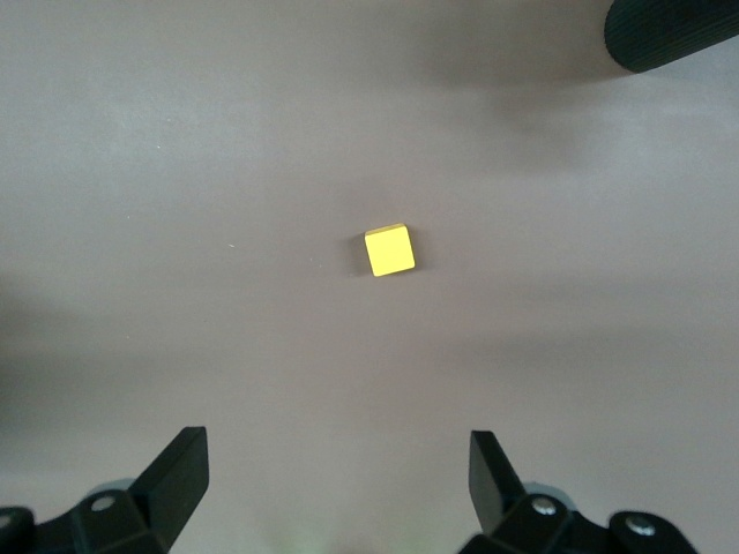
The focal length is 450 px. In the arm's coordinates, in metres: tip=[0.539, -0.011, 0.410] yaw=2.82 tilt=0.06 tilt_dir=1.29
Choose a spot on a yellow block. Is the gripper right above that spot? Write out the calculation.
Yellow block: at (388, 242)
Going straight down, the gripper lands at: (359, 268)
Error right in the picture ≈ 0.034 m
Error up in the picture ≈ 0.037 m
Picture right, in the arm's axes = (cos(yaw), sin(yaw)) = (cos(2.82), sin(2.82)) = (-0.949, 0.316)
Picture up, in the arm's axes = (-sin(yaw), cos(yaw)) = (-0.316, -0.949)
Move = error right * picture right + error up * picture up = 0.034 * (-0.949, 0.316) + 0.037 * (-0.316, -0.949) = (-0.044, -0.024) m
Goal = tip + move = (0.539, -0.011) + (-0.044, -0.024) = (0.495, -0.035) m
Length of the move = sqrt((-0.044)^2 + (-0.024)^2) = 0.050 m
Lined up (within 0.02 m)? 0.050 >= 0.02, so no
